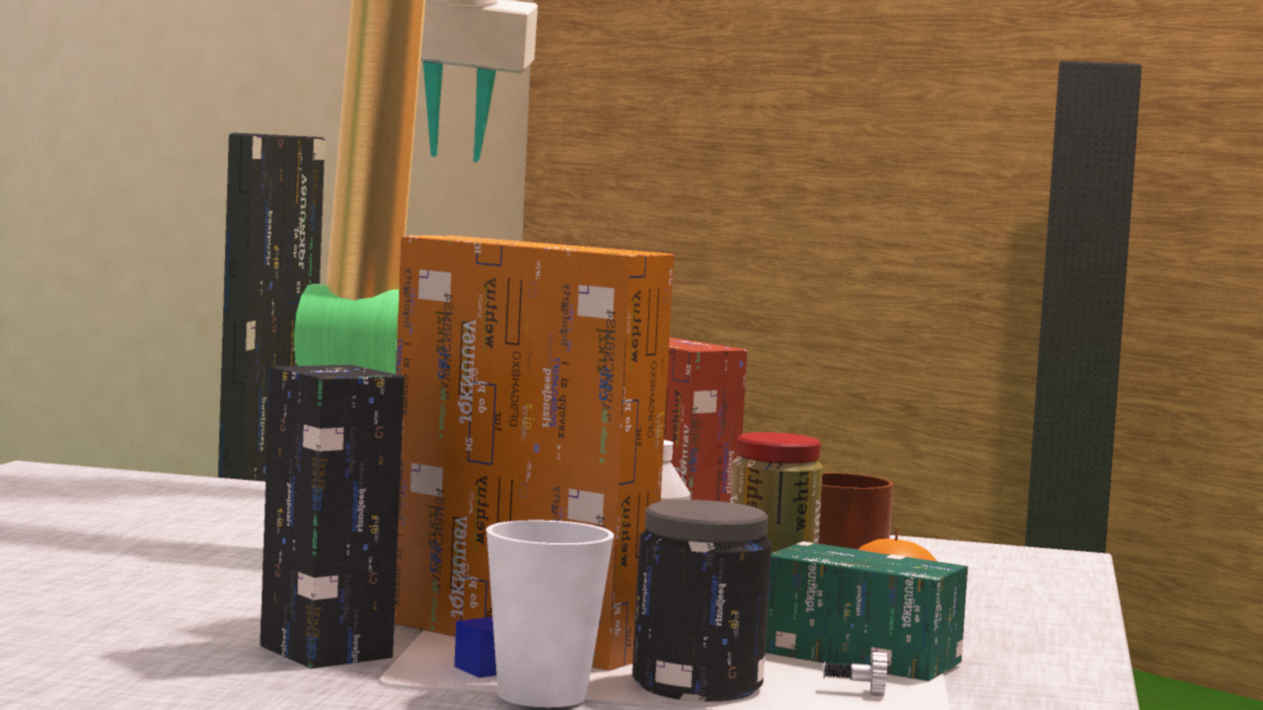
In camera coordinates, the bolt at (862, 673) has a depth of 1.39 metres.
Measured from the camera, the box at (526, 413) is 1.45 metres away.
The camera sees the spot at pixel (188, 331) at a depth of 4.93 metres.
The distance between the lens and the cup at (546, 607) is 1.31 metres.
In the depth comparison of the spot at pixel (60, 676) and the spot at pixel (259, 467), the closer one is the spot at pixel (60, 676).
